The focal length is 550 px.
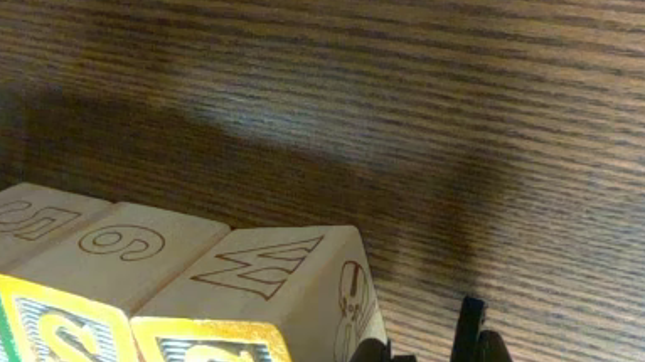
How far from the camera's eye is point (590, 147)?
8.0 centimetres

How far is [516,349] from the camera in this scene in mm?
101

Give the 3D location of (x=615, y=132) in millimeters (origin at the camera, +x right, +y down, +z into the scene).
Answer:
(44, -7, 78)

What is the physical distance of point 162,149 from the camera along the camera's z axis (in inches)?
4.70

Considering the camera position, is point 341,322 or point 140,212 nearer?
point 341,322

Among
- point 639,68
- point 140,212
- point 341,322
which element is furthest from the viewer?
point 140,212

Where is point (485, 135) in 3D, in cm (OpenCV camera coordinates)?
(2.7, -0.7, 8.7)

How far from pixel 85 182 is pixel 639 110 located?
0.118 metres

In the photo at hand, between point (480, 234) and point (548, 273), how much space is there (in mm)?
13

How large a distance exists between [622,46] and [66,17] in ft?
0.343

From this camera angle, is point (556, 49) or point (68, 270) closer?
point (556, 49)

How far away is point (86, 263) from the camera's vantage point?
10.8 centimetres

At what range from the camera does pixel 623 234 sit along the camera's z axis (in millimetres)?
83

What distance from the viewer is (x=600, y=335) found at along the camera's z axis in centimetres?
9.2

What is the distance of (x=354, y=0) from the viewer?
0.088m

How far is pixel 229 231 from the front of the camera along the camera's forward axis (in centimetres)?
11.6

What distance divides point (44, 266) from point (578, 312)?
0.097 m

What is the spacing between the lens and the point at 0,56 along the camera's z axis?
129 millimetres

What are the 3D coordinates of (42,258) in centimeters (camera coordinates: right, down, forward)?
(-5.2, 1.4, 11.0)

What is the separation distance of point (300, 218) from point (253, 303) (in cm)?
2.6

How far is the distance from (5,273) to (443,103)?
83mm

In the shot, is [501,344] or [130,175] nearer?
[501,344]

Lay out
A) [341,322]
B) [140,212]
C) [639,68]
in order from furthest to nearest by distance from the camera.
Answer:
[140,212]
[341,322]
[639,68]
